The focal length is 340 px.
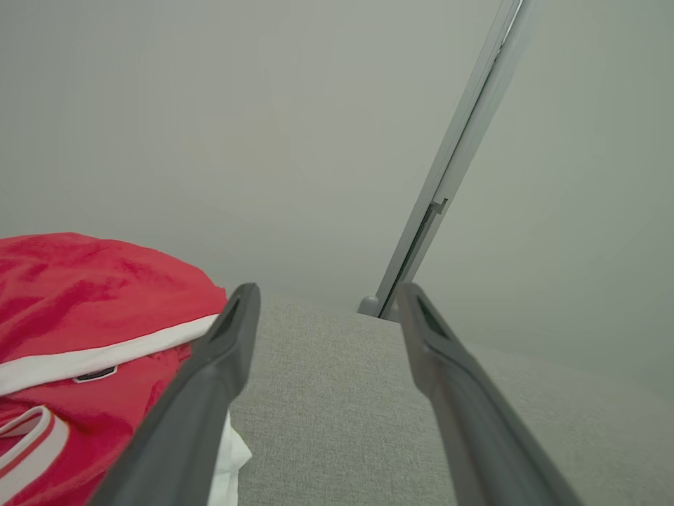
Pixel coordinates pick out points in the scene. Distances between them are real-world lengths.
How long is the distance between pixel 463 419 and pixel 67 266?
0.355 m

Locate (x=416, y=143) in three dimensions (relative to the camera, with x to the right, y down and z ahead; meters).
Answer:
(0.151, -0.206, 0.660)

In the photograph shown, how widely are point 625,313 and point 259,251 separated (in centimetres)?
89.6

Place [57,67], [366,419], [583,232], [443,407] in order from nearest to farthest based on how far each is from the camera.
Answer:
1. [443,407]
2. [366,419]
3. [57,67]
4. [583,232]

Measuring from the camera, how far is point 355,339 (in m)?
0.393

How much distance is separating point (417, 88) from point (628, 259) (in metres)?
0.624

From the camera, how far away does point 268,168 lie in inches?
26.19

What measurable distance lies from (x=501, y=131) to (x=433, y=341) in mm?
691

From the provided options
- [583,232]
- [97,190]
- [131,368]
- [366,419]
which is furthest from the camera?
[583,232]

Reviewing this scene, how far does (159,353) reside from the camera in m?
0.240

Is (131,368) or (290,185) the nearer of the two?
(131,368)

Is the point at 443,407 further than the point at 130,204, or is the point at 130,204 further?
the point at 130,204

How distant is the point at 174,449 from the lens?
60 mm

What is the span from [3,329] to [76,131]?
572 millimetres

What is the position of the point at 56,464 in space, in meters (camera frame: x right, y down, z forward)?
(-0.133, 0.100, 0.151)

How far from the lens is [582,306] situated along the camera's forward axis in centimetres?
81.4

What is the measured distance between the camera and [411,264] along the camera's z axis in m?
0.763

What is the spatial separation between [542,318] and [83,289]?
0.906 meters

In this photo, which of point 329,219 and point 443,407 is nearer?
point 443,407

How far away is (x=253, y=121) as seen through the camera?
2.066 ft

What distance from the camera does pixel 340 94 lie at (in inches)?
24.36

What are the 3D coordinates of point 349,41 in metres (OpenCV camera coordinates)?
(0.022, -0.354, 0.587)

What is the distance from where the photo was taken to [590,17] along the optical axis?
1.918 ft
